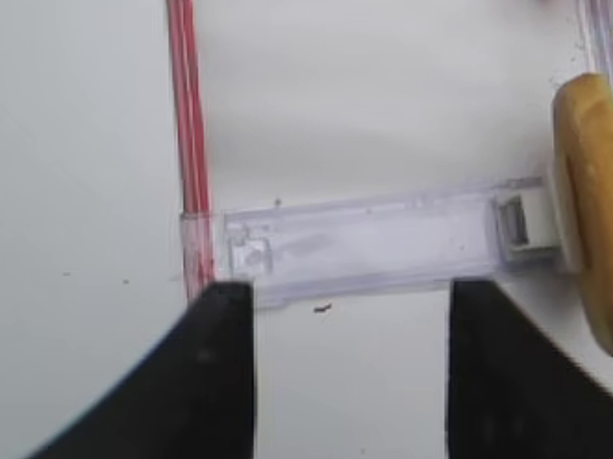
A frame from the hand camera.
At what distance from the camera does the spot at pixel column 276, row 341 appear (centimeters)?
Measured from the camera, the spot at pixel column 276, row 341 is 35.2 centimeters away.
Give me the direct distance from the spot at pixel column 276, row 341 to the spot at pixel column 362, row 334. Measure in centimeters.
Straight-line distance, the spot at pixel column 276, row 341 to the spot at pixel column 362, row 334: 3.3 centimeters.
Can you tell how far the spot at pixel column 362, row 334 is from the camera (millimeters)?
Relative to the camera, the spot at pixel column 362, row 334 sits at a depth of 351 millimeters.
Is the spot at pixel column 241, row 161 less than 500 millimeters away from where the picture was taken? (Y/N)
Y.
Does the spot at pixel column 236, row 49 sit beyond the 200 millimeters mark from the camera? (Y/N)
Y.
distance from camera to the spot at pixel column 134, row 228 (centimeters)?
Looking through the camera, the spot at pixel column 134, row 228 is about 35.7 centimeters away.
